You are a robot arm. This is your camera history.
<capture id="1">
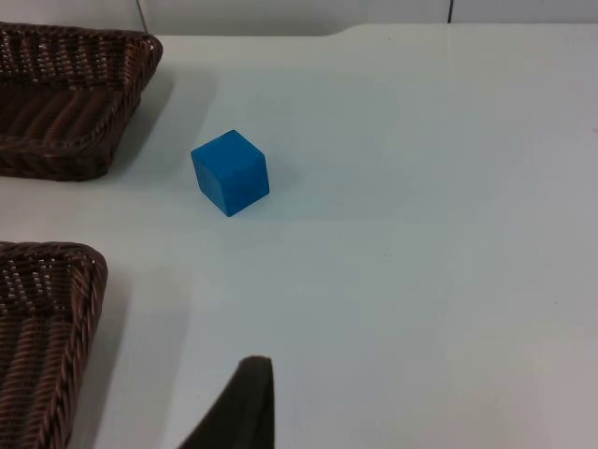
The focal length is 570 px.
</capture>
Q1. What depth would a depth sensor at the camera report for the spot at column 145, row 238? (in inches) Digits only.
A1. 20.3

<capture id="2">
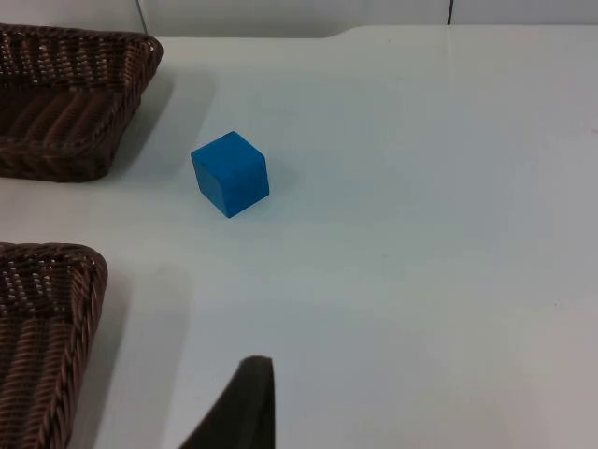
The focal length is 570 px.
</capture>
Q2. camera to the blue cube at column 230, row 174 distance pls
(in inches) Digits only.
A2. 19.5

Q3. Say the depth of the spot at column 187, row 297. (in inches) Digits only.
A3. 18.5

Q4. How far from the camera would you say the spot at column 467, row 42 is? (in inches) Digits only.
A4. 27.2

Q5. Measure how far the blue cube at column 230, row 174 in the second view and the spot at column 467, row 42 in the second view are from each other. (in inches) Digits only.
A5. 14.7

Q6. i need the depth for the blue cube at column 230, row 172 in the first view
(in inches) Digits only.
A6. 19.5

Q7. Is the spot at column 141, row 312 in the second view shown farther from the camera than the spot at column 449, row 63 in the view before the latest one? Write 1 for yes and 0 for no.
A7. 0

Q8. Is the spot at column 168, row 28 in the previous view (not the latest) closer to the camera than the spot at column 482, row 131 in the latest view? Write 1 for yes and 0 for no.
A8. 0

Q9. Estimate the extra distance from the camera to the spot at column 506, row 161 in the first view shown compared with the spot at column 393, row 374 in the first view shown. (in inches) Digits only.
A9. 5.4

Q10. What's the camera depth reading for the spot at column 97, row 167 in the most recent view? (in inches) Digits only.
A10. 21.6

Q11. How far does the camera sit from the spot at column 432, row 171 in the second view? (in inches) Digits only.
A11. 21.7

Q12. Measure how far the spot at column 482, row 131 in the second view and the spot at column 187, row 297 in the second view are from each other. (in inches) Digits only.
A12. 13.4

